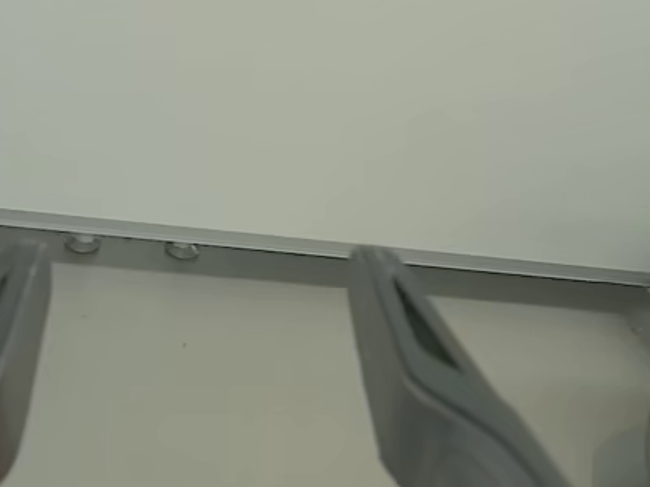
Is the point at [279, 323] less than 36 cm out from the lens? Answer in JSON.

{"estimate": false}

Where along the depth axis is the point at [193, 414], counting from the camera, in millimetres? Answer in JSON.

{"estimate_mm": 657}

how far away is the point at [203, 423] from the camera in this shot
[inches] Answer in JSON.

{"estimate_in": 25.7}

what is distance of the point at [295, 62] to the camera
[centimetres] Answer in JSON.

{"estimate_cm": 64.5}

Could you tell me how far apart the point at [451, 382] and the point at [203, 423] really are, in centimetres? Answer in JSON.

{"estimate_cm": 60.0}

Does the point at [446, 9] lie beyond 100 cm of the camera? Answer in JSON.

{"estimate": false}

